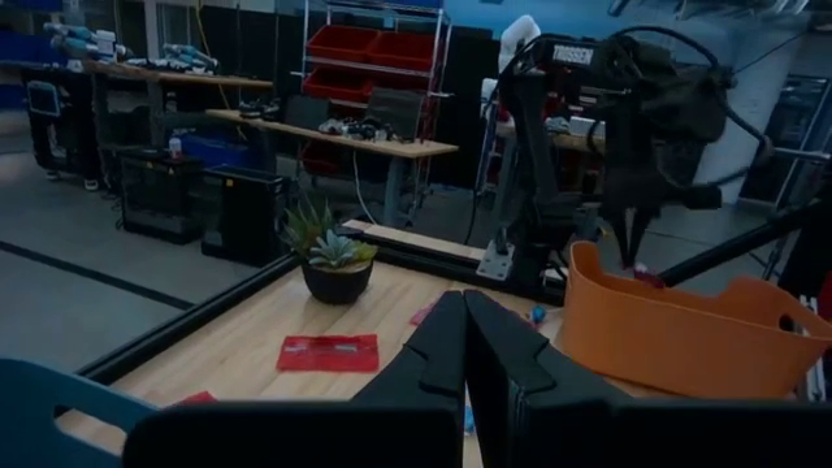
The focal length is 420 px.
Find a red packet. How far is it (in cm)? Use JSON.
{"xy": [310, 352], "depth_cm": 48.0}
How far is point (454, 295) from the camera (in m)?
0.10
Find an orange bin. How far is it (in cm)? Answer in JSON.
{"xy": [685, 343], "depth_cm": 46.6}
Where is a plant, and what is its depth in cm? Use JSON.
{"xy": [336, 251], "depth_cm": 55.4}
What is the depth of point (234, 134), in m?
3.43
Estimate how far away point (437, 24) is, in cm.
342.3
